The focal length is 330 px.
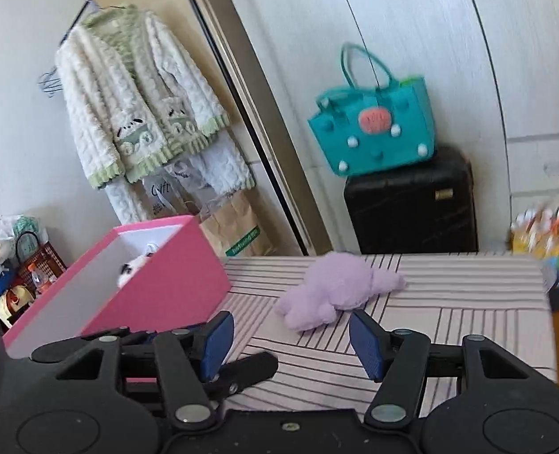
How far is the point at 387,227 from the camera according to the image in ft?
2.94

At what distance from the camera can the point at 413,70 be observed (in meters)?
0.83

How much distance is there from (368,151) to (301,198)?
63.3 centimetres

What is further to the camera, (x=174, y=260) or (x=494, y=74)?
(x=494, y=74)

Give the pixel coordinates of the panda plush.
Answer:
[131,269]

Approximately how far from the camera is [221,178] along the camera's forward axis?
4.569ft

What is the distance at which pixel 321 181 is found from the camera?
3.897 ft

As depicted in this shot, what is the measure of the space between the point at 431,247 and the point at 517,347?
2.344 ft

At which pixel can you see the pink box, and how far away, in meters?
(152, 283), 0.325 meters

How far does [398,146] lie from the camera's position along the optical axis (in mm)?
811

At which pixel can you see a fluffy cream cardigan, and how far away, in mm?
(134, 100), 1006 mm

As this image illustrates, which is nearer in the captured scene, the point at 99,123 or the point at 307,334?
the point at 307,334

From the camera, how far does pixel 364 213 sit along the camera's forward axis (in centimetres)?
90.5

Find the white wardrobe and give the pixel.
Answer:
(383, 25)

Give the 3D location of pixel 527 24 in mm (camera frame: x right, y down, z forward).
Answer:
(670, -574, 581)

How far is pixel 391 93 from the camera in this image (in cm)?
73.5

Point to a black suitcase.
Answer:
[411,202]

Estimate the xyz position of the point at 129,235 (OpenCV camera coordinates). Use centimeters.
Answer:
(-23.6, 1.1, 48.3)

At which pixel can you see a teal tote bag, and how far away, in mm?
(374, 131), 798 mm

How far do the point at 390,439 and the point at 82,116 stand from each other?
1.16 metres

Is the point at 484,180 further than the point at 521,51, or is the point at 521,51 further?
the point at 484,180

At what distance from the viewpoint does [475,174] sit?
91.7 centimetres

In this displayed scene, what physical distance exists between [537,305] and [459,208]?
62.4cm
